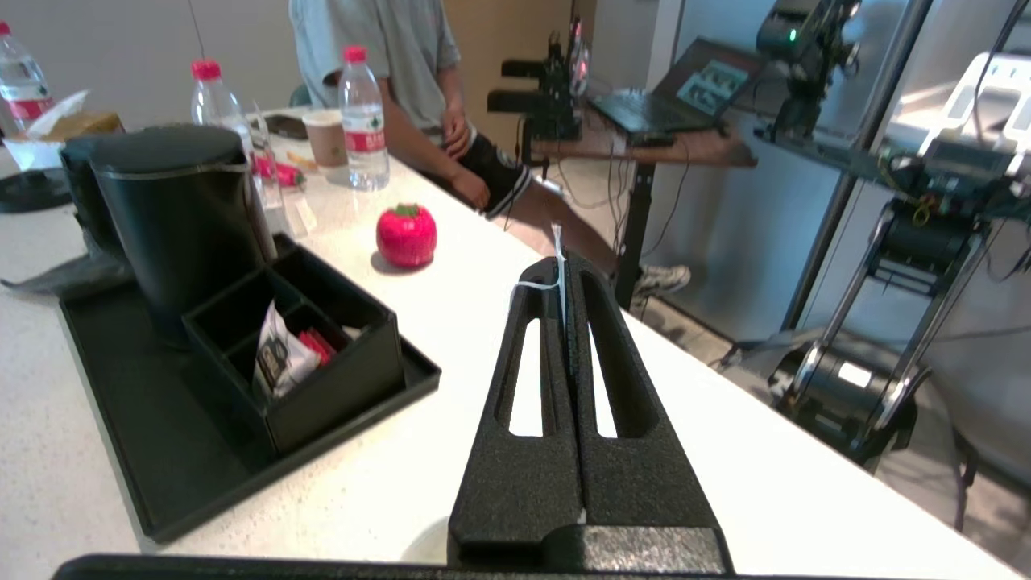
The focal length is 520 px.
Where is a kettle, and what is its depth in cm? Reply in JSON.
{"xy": [172, 217], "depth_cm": 43.3}
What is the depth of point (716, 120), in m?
1.296
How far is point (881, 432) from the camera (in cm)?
105.7
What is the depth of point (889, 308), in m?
1.140
